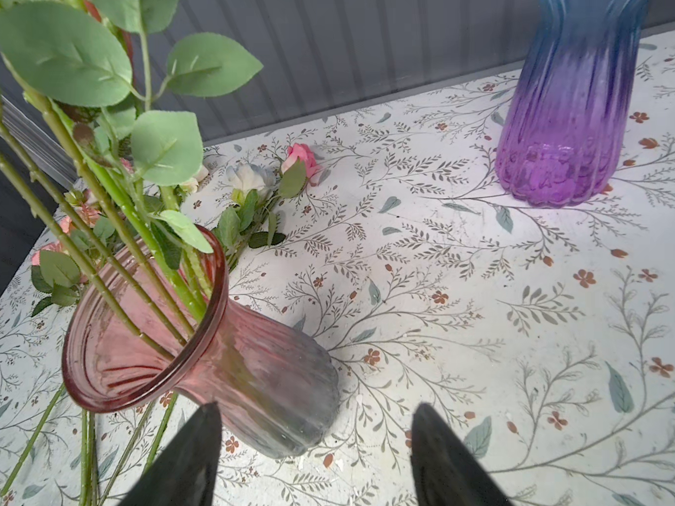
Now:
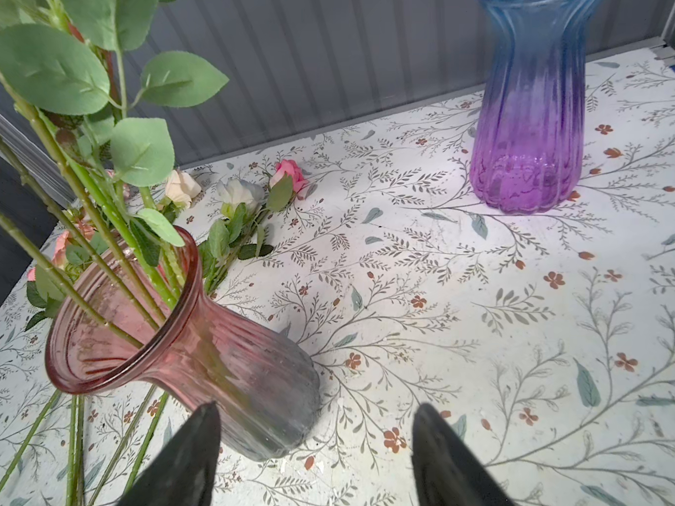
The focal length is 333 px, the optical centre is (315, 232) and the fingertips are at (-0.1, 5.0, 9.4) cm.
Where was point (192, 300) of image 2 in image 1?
[220, 311]
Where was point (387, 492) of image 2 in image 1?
[409, 493]
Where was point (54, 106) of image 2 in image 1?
[69, 97]
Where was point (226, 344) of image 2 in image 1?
[247, 347]
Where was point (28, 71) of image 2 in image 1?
[39, 57]
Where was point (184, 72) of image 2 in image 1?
[213, 57]
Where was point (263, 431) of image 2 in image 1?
[280, 429]
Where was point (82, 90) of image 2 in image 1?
[101, 78]
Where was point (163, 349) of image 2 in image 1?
[192, 363]
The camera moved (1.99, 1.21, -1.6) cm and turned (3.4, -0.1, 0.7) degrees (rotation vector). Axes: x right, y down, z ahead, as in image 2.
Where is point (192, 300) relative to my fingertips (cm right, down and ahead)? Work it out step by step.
In image 1: (220, 311)
Lens distortion: small
Corrected for the turn = (220, 311) rotated by (-3.4, 0.1, -0.7) degrees = (220, 333)
Disparity in y = 333 - 300 = 33 px
Pixels from centre = 333 - 232 = 101 px
Depth = (focal length * move down - pixels from centre * move ahead) / disparity = (333 * 1.21 - 101 * (-1.6)) / 33 = (402.93 - (-161.6)) / 33 = 564.53 / 33 = 17.1 cm
Right of the camera ~ -6.3 cm
Down from the camera ~ 3.3 cm
Offset = (right, down, depth) - fingertips = (-6.3, 3.3, 17.1) - (-0.1, 5.0, 9.4) = (-6.2, -1.7, 7.7) cm
Between the fingers? no
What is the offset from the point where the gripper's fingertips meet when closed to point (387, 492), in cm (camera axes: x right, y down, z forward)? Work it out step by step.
In image 1: (409, 493)
Lens distortion: small
Corrected for the turn = (409, 493) rotated by (-3.4, 0.1, -0.7) degrees = (418, 525)
Disparity in y = 525 - 492 = 33 px
Pixels from centre = 525 - 232 = 293 px
Depth = (focal length * move down - pixels from centre * move ahead) / disparity = (333 * 1.21 - 293 * (-1.6)) / 33 = (402.93 - (-468.8)) / 33 = 871.73 / 33 = 26.4 cm
Right of the camera ~ 5.8 cm
Down from the camera ~ 19.4 cm
Offset = (right, down, depth) - fingertips = (5.8, 19.4, 26.4) - (-0.1, 5.0, 9.4) = (5.9, 14.4, 17.0) cm
Between the fingers? no
